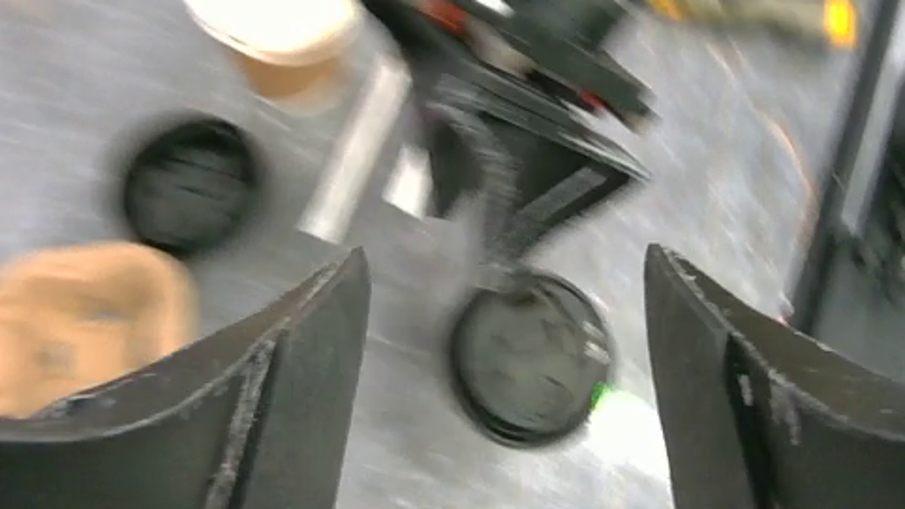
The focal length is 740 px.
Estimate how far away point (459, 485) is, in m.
0.434
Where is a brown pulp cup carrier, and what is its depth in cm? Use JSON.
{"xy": [61, 322], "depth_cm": 41.5}
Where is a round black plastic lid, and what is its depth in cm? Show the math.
Position in the image: (532, 350)
Edge pixels: (456, 392), (605, 330)
Apparent size = √((605 - 456)² + (392 - 330)²) = 161 px
Actual size ≈ 8.1 cm
Depth = focal length · actual size / apparent size = 740 · 8.1 / 161 = 37.2 cm
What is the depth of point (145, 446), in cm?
6.2
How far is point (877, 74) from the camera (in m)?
0.617
